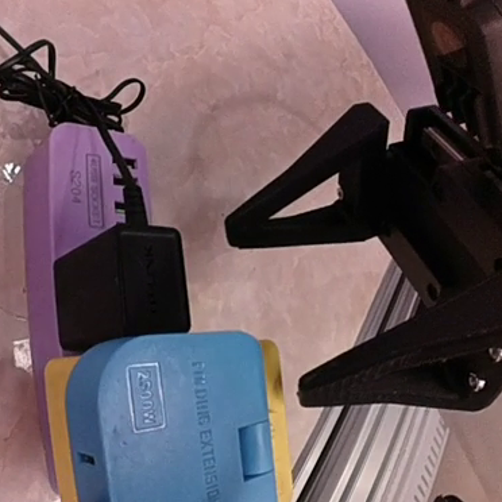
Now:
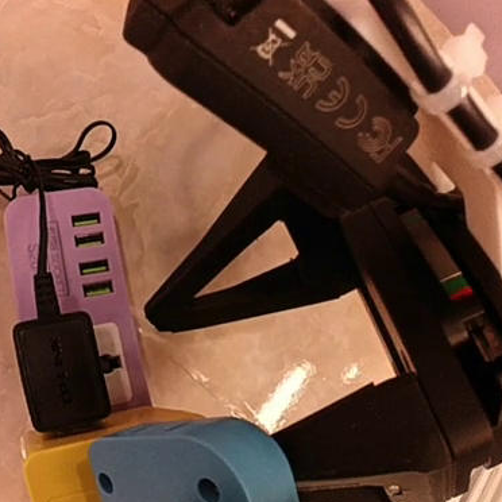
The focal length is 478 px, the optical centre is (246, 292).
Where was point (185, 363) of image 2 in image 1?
hidden
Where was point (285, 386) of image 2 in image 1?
hidden
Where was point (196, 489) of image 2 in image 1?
moved
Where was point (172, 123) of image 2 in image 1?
[158, 93]
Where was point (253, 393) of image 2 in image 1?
hidden
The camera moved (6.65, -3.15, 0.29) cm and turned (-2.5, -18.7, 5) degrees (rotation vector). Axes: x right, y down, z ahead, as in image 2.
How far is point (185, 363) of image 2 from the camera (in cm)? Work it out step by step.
Same point in image 1: hidden, so can't triangulate
Depth by eye ≈ 23.5 cm
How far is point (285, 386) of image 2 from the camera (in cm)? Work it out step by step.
Same point in image 1: hidden, so can't triangulate
Depth by eye ≈ 25.5 cm
